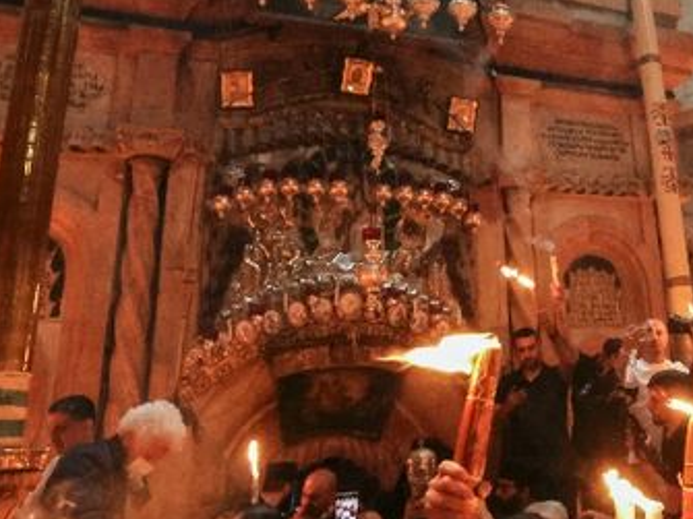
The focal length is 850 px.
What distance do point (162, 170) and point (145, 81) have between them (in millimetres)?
815

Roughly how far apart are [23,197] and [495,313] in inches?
162

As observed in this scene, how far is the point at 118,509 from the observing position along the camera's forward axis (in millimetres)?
4723

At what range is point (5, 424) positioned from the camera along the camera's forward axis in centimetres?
444

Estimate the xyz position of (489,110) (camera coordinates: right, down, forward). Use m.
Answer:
(1.41, -1.47, 8.19)

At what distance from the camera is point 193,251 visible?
7325 mm

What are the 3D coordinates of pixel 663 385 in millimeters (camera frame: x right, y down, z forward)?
(1571, 640, 4064)

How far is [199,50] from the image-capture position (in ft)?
25.6

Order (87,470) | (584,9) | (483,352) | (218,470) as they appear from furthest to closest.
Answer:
(584,9) → (218,470) → (87,470) → (483,352)

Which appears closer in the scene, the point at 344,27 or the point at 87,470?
the point at 87,470

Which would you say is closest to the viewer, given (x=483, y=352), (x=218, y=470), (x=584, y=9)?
(x=483, y=352)

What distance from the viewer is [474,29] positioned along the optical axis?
25.6 feet

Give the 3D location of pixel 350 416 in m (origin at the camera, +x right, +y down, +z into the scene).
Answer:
(0.08, 1.20, 6.90)

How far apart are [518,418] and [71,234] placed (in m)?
4.00

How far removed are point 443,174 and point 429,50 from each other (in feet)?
4.03

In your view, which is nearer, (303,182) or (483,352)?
(483,352)

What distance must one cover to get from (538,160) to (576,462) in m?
3.54

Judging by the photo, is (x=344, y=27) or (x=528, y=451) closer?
(x=528, y=451)

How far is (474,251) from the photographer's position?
771 centimetres

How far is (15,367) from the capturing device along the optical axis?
4.64 meters

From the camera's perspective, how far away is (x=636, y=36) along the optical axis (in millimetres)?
7326

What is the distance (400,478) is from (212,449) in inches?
56.2

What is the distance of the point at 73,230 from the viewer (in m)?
7.48
